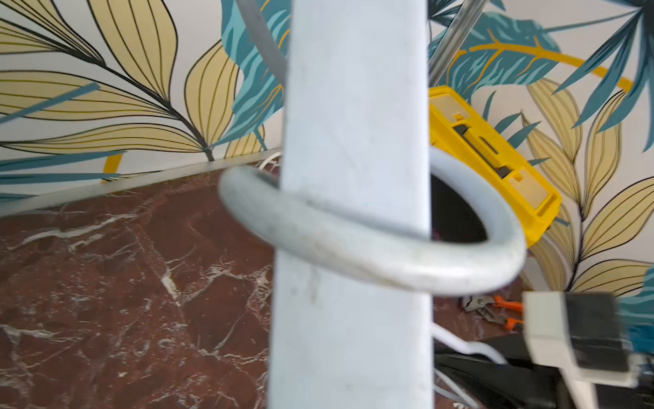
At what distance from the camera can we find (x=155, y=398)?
0.363 meters

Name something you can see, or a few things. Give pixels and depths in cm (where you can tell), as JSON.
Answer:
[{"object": "power strip", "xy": [348, 213], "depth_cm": 5.5}, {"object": "cord", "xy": [363, 251]}]

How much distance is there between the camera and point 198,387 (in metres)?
0.382

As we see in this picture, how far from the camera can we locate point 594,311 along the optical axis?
160 mm

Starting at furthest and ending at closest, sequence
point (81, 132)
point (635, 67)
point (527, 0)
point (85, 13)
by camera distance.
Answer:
point (527, 0), point (635, 67), point (81, 132), point (85, 13)

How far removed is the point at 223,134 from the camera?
1.873 ft

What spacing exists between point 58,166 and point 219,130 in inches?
8.73

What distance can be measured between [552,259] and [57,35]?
0.901 metres

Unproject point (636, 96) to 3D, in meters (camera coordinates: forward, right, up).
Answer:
(0.501, 0.531, 0.172)

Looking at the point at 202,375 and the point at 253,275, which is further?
the point at 253,275

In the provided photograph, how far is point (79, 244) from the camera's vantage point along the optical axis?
42.6 centimetres

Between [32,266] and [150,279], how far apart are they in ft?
0.413

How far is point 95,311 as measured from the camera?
39.1 cm

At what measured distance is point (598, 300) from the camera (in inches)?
6.41

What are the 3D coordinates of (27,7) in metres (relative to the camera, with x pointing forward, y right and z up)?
(0.313, -0.283, 0.175)

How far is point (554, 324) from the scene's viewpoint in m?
0.166

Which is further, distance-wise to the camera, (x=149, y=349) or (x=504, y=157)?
(x=504, y=157)

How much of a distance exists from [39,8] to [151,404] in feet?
1.296
